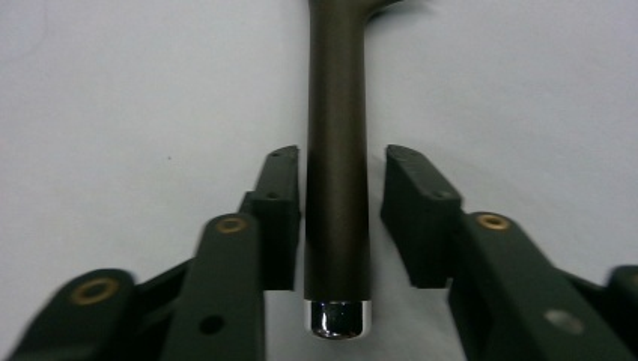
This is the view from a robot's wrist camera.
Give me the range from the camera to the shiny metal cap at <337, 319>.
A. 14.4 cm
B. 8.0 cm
B.
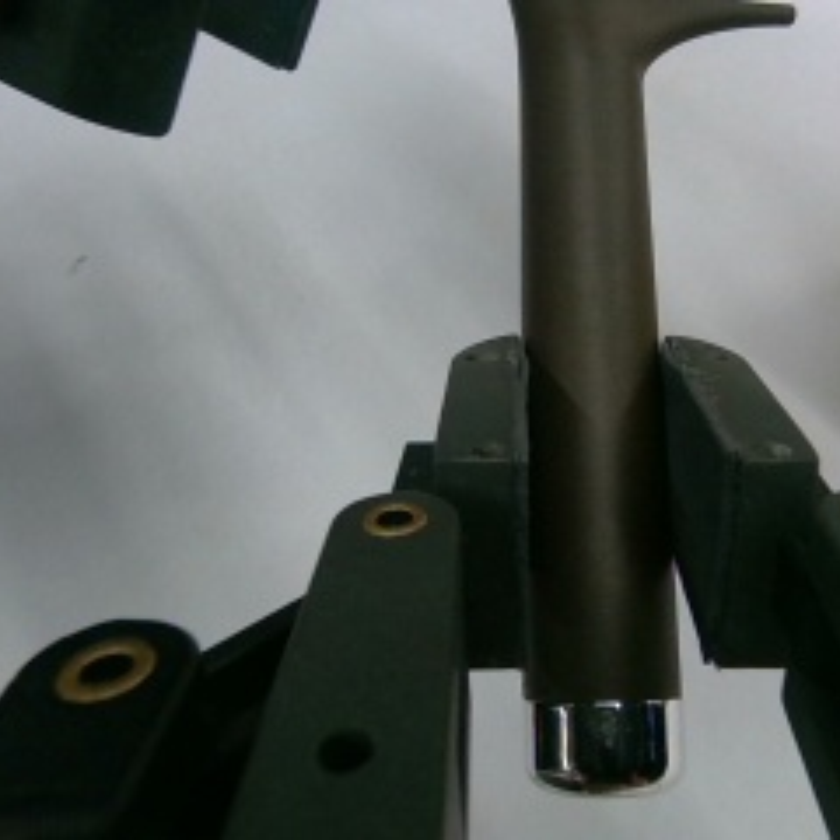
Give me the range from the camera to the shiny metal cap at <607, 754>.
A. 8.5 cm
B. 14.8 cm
A.
